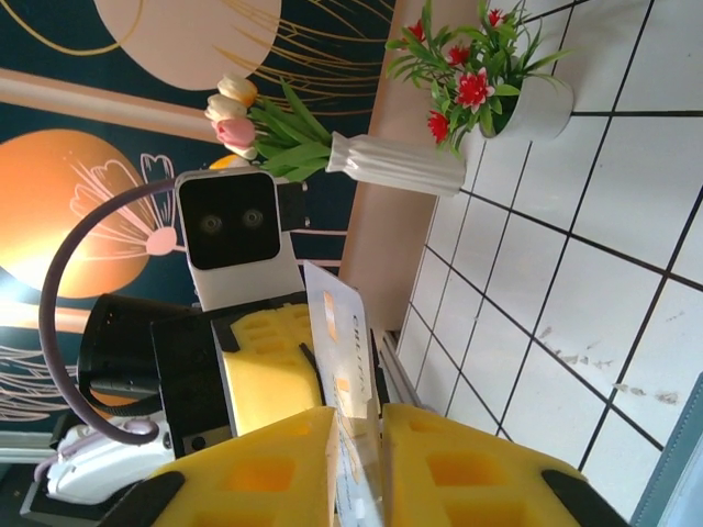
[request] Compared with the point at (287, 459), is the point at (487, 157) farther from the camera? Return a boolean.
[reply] true
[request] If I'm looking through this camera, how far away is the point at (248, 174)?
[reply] 19.0 centimetres
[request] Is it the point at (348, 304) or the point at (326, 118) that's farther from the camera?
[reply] the point at (326, 118)
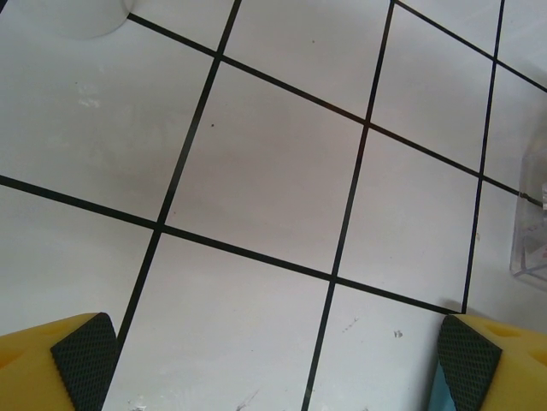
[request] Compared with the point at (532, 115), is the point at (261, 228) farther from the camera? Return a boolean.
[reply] false
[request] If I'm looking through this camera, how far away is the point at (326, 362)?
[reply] 18.4 centimetres
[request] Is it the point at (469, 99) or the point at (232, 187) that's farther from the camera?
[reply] the point at (469, 99)
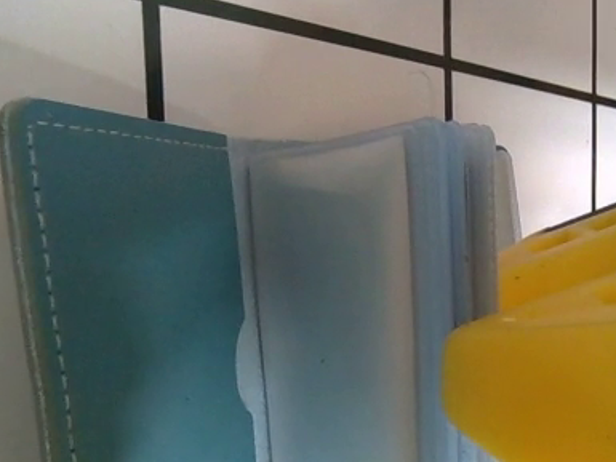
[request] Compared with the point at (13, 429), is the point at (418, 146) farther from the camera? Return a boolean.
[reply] false
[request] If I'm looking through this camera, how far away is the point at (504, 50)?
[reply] 22.1 centimetres
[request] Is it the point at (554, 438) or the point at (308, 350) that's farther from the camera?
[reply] the point at (308, 350)
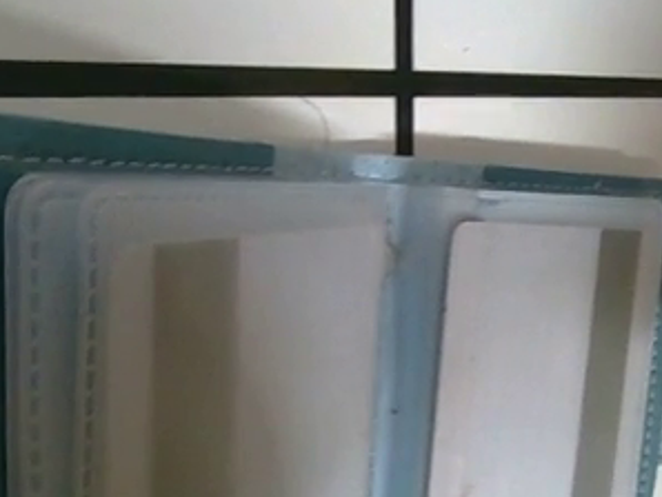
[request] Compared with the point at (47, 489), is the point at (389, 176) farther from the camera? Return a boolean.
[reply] true
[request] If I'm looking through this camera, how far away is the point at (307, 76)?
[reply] 12.3 centimetres
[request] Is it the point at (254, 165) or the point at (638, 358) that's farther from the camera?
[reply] the point at (638, 358)
